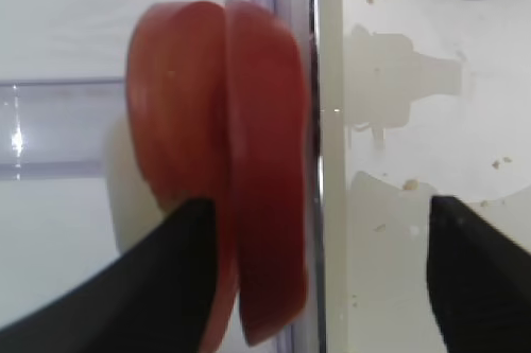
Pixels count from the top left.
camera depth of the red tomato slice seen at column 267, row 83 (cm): 10.7
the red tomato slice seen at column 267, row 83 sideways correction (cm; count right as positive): -1.2
